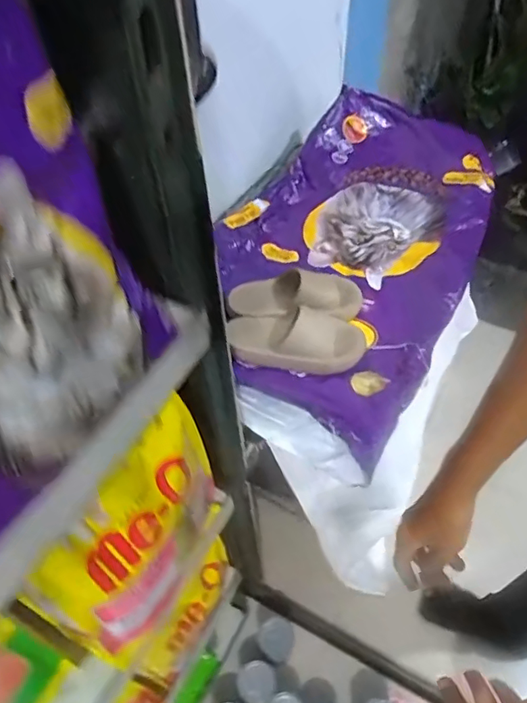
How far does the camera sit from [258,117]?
174.7 cm

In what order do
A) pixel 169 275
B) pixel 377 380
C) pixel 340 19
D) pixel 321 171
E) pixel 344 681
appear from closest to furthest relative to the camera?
pixel 169 275 < pixel 377 380 < pixel 344 681 < pixel 321 171 < pixel 340 19

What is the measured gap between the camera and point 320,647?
1035 mm

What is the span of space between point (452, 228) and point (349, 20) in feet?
3.122

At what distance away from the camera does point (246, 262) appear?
3.442 ft

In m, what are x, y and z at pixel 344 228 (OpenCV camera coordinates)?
(0.181, -0.268, 1.161)

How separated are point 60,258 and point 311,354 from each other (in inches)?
25.63

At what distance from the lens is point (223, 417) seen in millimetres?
653

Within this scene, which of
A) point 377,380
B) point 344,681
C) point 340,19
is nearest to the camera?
point 377,380

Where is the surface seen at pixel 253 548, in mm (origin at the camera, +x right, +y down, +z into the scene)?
(-20, 369, 912)

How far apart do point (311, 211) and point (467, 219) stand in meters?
0.336

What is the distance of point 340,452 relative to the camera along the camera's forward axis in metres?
0.799

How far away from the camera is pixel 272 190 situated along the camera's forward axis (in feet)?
4.067

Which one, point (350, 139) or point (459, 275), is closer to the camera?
point (459, 275)

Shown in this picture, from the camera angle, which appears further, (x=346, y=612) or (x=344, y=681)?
(x=346, y=612)

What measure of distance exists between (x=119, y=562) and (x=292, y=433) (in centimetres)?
46.4

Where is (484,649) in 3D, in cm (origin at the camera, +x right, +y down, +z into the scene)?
(46.8, 62.9, 100.4)

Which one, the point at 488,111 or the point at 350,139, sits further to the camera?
the point at 488,111

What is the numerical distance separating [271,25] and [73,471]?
1510 mm

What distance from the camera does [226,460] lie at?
27.32 inches

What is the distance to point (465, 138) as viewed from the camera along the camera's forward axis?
1214 mm

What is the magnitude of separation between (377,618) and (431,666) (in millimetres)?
143

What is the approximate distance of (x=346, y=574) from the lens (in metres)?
1.064
